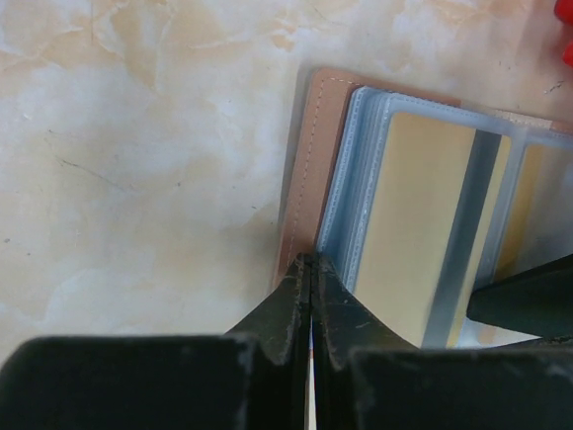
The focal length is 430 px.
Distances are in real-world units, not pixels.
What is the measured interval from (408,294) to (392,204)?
0.121 feet

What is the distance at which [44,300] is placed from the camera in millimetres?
135

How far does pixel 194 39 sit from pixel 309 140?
1.88 inches

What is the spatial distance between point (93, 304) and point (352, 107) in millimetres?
106

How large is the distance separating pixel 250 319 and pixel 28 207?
8.2 centimetres

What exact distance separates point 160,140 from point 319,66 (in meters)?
0.057

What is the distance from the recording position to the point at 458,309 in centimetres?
17.0

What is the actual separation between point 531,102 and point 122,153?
0.155 metres

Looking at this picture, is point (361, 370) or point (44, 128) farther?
point (44, 128)

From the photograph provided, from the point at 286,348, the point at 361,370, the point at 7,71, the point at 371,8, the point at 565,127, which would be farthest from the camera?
the point at 565,127

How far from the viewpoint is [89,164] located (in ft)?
0.425

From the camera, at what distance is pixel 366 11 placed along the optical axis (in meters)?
0.140

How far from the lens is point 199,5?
0.127m

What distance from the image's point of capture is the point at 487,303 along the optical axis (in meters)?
0.163

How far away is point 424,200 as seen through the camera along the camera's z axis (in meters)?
0.154

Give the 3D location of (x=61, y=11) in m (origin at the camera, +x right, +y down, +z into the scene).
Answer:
(-0.062, -0.056, 0.119)

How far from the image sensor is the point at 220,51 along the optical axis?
13.1cm

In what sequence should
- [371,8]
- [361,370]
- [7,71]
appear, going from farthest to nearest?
[371,8] → [7,71] → [361,370]

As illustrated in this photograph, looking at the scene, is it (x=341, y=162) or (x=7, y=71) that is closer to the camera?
(x=7, y=71)

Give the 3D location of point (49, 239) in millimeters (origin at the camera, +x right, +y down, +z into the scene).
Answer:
(-71, 7, 132)

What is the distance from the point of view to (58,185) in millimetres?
129

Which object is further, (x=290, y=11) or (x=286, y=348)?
(x=290, y=11)

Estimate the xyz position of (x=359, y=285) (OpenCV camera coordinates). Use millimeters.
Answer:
(26, 25, 154)
